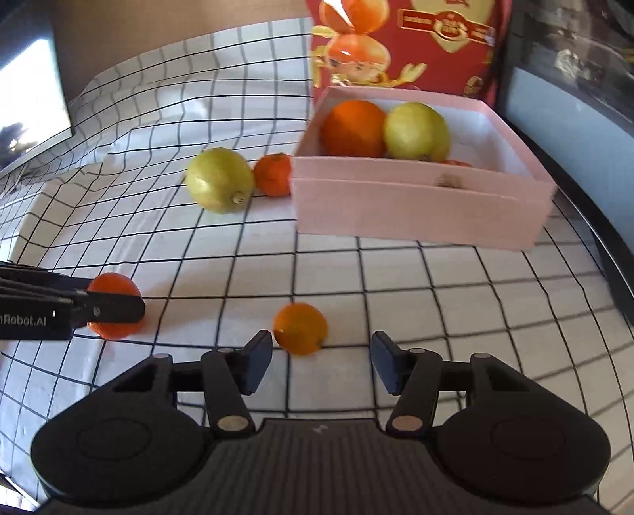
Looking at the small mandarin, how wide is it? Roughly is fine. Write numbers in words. three centimetres
